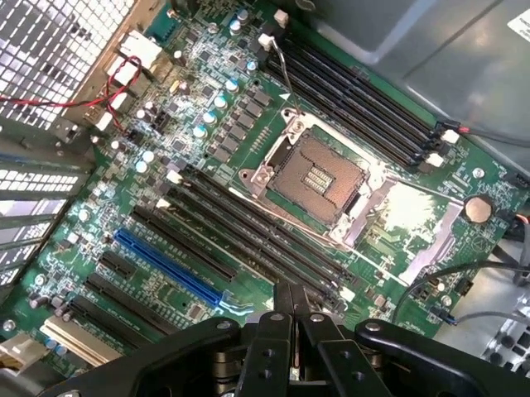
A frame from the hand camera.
the CPU socket how wide
Write numbers in words. Answer: Eighty-seven millimetres.
